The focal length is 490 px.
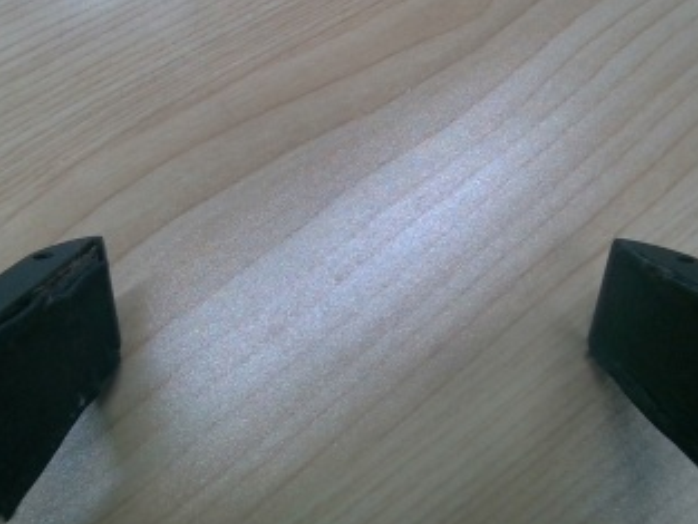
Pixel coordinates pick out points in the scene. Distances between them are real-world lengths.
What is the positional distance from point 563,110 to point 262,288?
0.087 m

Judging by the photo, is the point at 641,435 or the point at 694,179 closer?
the point at 641,435

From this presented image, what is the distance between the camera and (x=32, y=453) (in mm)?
63

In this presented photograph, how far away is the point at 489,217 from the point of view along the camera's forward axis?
110 millimetres

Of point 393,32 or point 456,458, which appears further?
point 393,32

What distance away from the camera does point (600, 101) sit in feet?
0.412

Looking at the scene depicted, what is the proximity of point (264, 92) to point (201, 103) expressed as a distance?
0.051 ft

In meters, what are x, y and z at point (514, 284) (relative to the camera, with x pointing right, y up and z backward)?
(0.035, -0.005, -0.105)

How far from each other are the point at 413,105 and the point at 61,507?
113mm

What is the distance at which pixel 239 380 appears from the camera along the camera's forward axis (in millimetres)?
93

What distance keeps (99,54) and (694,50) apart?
158 millimetres

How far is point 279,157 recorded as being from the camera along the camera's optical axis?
113 millimetres

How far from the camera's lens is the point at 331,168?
0.370ft

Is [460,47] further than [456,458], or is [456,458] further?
[460,47]

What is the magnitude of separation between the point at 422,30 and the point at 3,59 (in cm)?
11.0

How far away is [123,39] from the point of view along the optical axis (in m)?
0.124

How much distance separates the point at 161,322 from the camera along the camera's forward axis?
9.6cm

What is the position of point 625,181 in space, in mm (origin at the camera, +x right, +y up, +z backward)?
(65, 19, -116)

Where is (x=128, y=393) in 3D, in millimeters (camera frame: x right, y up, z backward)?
(-42, -25, -90)

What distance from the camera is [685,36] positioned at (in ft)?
0.446
